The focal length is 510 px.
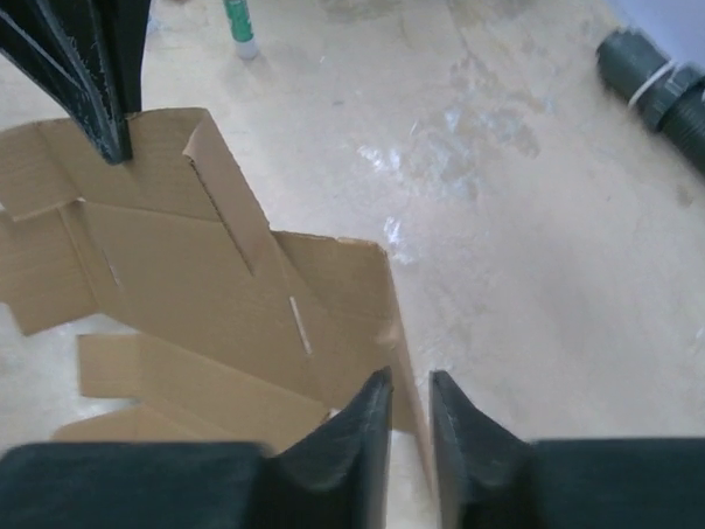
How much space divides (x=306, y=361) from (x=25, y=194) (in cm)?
20.3

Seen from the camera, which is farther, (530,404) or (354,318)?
(530,404)

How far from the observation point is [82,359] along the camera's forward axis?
371mm

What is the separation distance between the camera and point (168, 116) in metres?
0.210

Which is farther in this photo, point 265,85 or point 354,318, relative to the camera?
point 265,85

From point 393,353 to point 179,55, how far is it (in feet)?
1.424

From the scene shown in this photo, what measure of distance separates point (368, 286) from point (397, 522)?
261 millimetres

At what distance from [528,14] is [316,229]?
337 millimetres

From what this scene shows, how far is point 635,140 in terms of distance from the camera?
47.7cm

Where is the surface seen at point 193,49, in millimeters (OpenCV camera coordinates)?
(-149, -203, 504)

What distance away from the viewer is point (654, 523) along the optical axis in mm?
29

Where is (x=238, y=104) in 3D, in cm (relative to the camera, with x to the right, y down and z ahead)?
(-10.2, -14.6, 48.3)

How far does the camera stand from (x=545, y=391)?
0.393 m

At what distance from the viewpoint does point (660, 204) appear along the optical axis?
0.453 m

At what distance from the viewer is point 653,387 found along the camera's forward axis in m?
0.393

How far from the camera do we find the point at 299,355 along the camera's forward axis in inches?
8.59

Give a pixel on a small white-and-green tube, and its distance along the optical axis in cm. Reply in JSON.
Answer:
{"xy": [242, 16], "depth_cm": 45.5}

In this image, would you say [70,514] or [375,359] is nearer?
[70,514]
